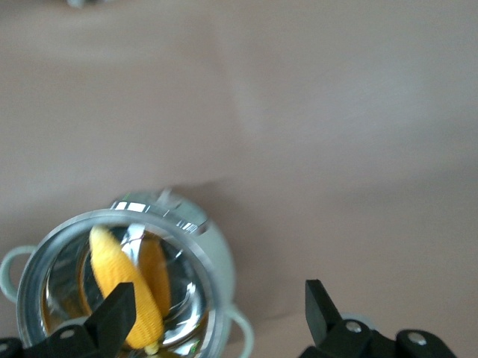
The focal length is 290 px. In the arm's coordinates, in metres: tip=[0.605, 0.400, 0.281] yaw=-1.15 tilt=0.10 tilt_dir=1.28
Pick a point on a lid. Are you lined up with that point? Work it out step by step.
Lid: pixel (58, 294)
Spot straight below the gripper: (245, 210)
Gap right in the image ≈ -0.228 m
Gap up in the image ≈ -0.089 m
Image right, in the arm's axes = (cos(yaw), sin(yaw)) = (cos(-1.15), sin(-1.15)) = (0.408, -0.913)
Image up, in the arm's axes = (-sin(yaw), cos(yaw)) = (0.913, 0.408)
Move = gap right × image right + gap up × image up = -0.228 × (0.408, -0.913) + (-0.089) × (0.913, 0.408) = (-0.174, 0.172) m
New position = tip + move = (0.605, 0.400) + (-0.174, 0.172) = (0.431, 0.572) m
Distance to move = √((-0.174)² + 0.172²) = 0.245 m
Lined up (within 0.02 m)? 0.245 ≥ 0.02, so no
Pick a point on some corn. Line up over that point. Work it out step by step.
Corn: pixel (151, 262)
Spot straight below the gripper: (245, 210)
Gap right in the image ≈ -0.110 m
Gap up in the image ≈ -0.050 m
Image right, in the arm's axes = (cos(yaw), sin(yaw)) = (cos(-1.15), sin(-1.15)) = (0.408, -0.913)
Image up, in the arm's axes = (-sin(yaw), cos(yaw)) = (0.913, 0.408)
Move = gap right × image right + gap up × image up = -0.110 × (0.408, -0.913) + (-0.050) × (0.913, 0.408) = (-0.091, 0.080) m
New position = tip + move = (0.605, 0.400) + (-0.091, 0.080) = (0.514, 0.480) m
Distance to move = √((-0.091)² + 0.080²) = 0.121 m
Lined up to begin with (within 0.02 m)? 0.121 ≥ 0.02, so no
